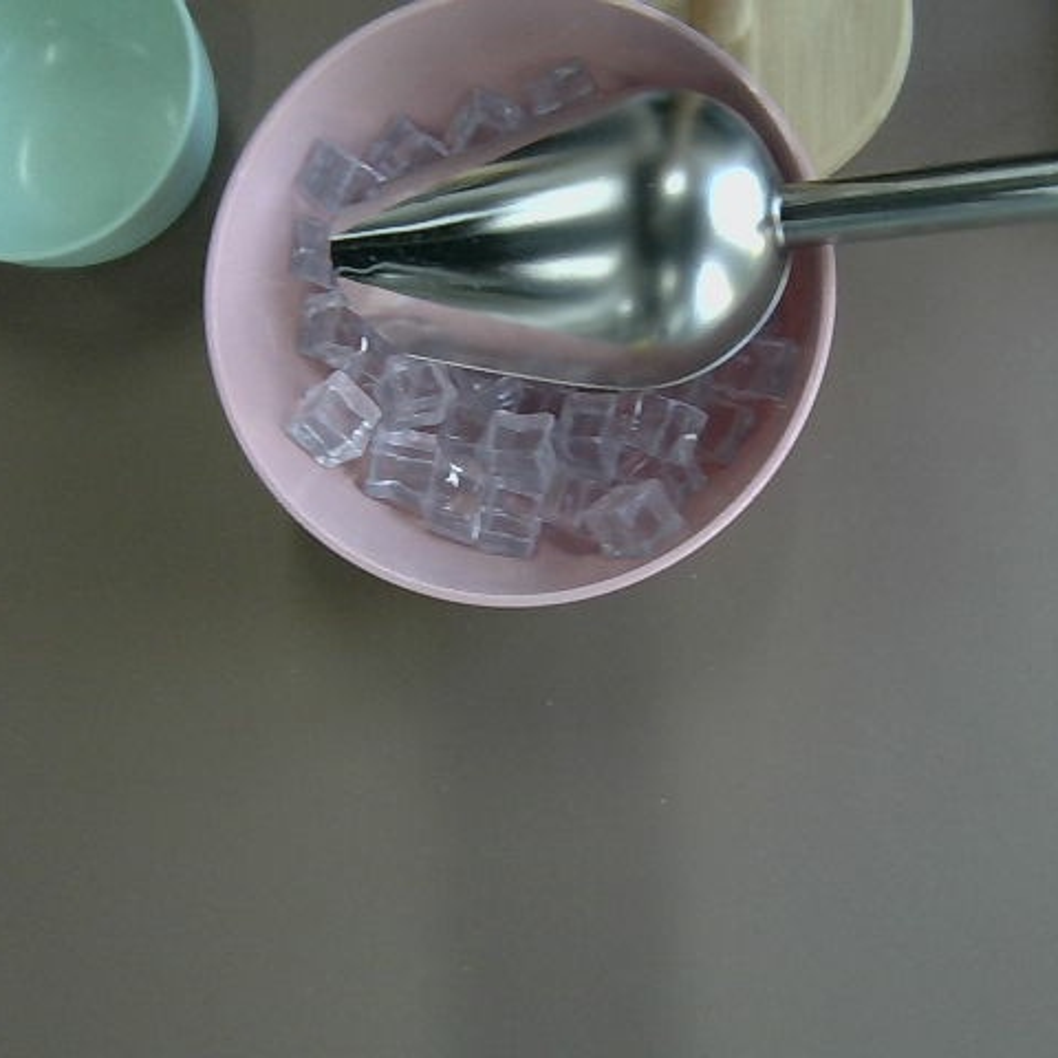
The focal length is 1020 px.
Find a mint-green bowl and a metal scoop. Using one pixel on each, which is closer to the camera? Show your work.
Mint-green bowl: pixel (58, 115), depth ≈ 42.6 cm
Metal scoop: pixel (635, 232), depth ≈ 30.1 cm
Compare the depths: 30.1 < 42.6
Closer to the camera: metal scoop
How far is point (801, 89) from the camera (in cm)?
39.7
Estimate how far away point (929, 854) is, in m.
0.383
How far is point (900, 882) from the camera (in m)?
0.383
